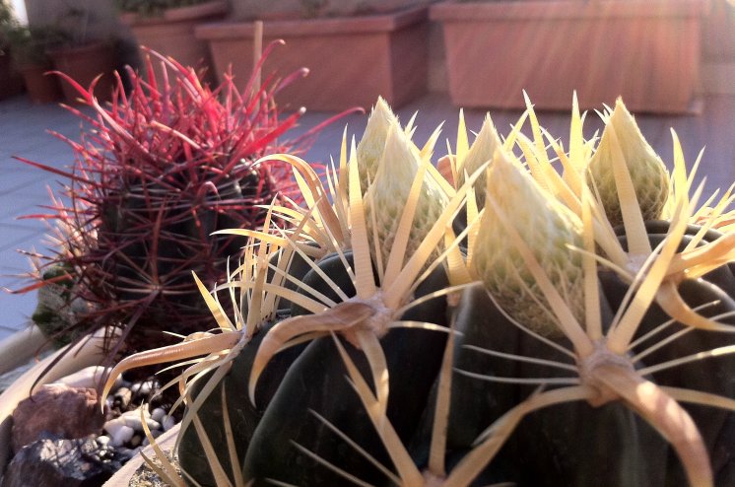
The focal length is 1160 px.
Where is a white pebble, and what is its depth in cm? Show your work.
Position in the image: (88, 378)
Endpoints: (59, 381), (121, 379)
Span in the image = √((121 − 59)² + (381 − 379)²) = 62 px
Real span ≈ 3.2 cm
Distance = focal length × real span ÷ span in the image = 1160 × 3.2 ÷ 62 = 59.9 cm
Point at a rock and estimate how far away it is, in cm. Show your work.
Position in the image: (56, 414)
Endpoints: (13, 424), (99, 405)
Span in the image = √((99 − 13)² + (424 − 405)²) = 88 px
Real span ≈ 4.1 cm
Distance = focal length × real span ÷ span in the image = 1160 × 4.1 ÷ 88 = 54.0 cm
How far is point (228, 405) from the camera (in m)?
0.352
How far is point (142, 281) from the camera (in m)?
0.515
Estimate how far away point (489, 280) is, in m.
0.326
